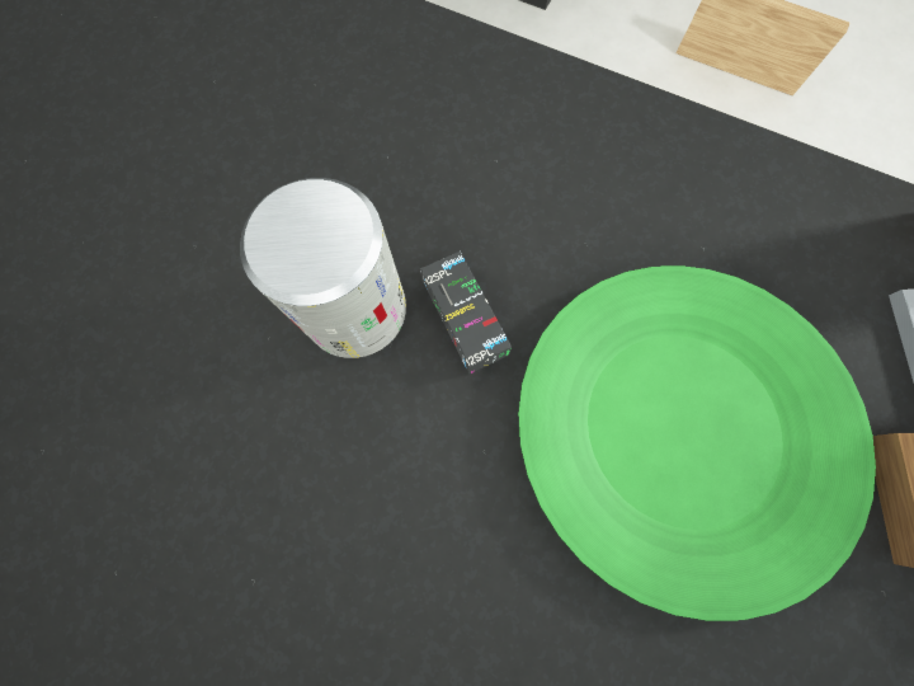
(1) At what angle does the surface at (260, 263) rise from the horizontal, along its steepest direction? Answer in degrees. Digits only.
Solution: 0
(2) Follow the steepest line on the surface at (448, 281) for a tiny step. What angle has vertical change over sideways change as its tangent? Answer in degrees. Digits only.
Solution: 0
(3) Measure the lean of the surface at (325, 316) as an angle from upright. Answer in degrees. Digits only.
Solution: 0
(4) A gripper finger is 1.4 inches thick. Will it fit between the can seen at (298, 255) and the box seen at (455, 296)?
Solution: no
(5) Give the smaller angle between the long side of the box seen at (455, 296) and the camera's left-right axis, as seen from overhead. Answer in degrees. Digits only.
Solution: 64
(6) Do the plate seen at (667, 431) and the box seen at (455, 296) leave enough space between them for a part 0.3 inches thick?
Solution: yes
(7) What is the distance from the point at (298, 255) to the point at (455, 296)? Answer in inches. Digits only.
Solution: 4.6
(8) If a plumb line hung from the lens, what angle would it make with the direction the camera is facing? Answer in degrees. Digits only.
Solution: 17
